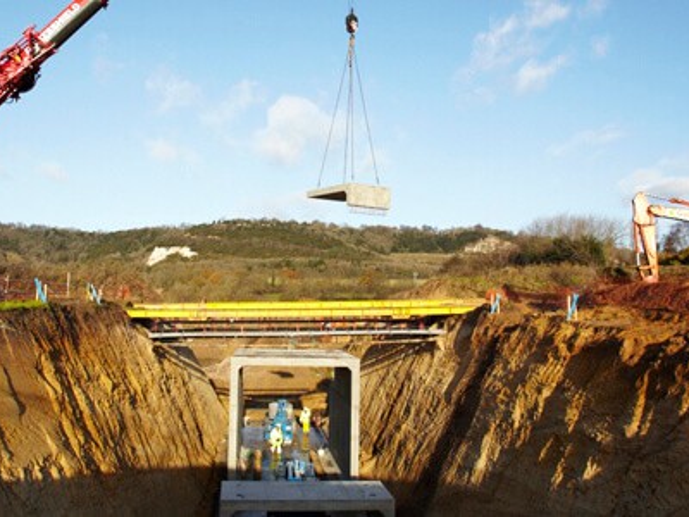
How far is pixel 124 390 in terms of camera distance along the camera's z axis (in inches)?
897

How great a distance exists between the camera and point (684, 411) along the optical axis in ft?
46.0

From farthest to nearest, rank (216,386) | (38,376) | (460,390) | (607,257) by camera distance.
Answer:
(607,257) > (216,386) > (460,390) > (38,376)

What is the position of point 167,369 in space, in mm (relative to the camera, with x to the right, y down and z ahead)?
(-6451, 4058, 30034)

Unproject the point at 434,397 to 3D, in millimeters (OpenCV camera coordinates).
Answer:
(2920, 4501, 26988)

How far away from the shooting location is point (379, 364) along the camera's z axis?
119ft

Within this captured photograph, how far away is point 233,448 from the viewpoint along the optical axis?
27577mm

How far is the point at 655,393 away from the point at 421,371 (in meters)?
15.7

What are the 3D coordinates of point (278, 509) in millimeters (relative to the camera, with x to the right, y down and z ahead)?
(-1702, 6407, 21126)

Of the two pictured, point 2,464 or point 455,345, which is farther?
point 455,345

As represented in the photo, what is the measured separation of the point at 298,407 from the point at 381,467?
19.8m

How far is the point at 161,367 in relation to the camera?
29.1m

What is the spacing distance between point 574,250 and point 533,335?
41384 mm

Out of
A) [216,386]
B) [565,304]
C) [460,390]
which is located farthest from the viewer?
[216,386]

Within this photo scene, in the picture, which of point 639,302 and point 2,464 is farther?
point 639,302

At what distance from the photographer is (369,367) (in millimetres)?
37433

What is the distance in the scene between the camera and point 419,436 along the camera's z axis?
2586 cm

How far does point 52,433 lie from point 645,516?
10.6 meters

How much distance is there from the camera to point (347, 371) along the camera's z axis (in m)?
30.5

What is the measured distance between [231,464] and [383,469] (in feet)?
16.6

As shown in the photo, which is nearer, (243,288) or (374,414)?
(374,414)

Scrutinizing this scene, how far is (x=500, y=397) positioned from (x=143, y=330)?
1448 centimetres

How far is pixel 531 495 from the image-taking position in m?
16.8
